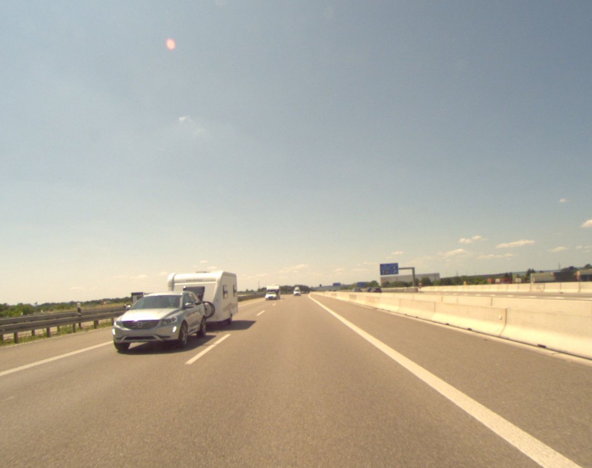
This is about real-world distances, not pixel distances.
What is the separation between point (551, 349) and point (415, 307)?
11086 mm

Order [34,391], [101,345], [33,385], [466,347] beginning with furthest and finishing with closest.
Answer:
[101,345]
[466,347]
[33,385]
[34,391]

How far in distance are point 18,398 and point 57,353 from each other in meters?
5.94

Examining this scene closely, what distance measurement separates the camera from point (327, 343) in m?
12.0

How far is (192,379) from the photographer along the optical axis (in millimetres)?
7682

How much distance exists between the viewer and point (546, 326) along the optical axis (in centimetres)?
919

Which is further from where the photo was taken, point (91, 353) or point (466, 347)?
point (91, 353)

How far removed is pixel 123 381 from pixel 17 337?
32.8 feet

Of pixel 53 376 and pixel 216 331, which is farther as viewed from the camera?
pixel 216 331

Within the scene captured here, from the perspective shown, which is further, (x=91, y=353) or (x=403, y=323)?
(x=403, y=323)

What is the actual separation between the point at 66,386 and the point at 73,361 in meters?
3.46

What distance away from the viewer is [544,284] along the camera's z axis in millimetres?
50732

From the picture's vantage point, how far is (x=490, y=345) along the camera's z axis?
34.6ft

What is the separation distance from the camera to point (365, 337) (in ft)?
43.4

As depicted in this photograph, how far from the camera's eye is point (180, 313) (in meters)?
11.9

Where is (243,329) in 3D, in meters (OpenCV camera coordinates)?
(-2.30, 4.14, 17.40)

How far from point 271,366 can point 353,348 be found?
3112 mm

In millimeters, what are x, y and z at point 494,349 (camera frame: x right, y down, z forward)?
(4883, 2844, 9915)

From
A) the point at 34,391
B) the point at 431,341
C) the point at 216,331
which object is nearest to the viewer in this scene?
the point at 34,391

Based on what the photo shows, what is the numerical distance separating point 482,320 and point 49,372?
1180cm

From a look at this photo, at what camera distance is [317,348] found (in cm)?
1106

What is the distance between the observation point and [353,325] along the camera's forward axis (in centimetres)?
1725

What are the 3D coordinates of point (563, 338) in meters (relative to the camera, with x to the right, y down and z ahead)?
(5.66, 2.22, 8.59)
